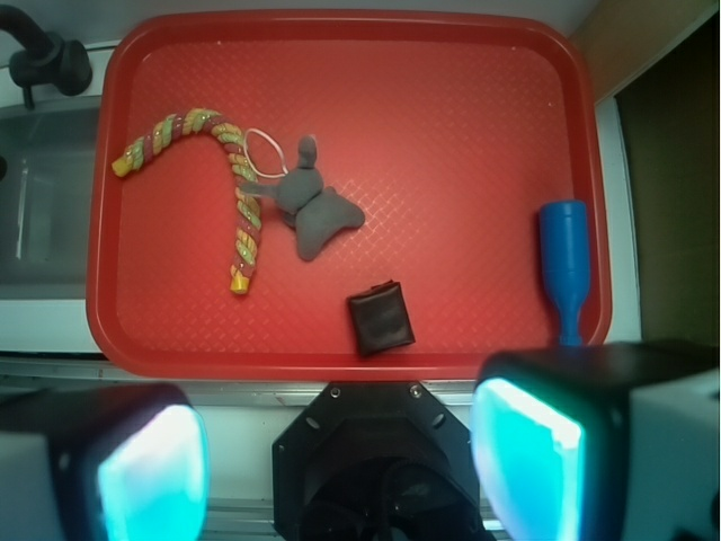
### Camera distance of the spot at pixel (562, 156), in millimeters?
The camera is 306 millimeters from the spot at pixel (562, 156).

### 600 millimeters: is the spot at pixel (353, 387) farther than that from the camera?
Nope

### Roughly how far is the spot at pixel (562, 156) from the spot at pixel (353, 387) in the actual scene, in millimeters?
approx 259 millimeters

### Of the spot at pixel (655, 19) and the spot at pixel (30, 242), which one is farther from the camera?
The spot at pixel (30, 242) is deeper.

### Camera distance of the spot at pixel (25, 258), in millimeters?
About 293 millimeters from the camera.

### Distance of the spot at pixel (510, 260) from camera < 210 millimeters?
Nope

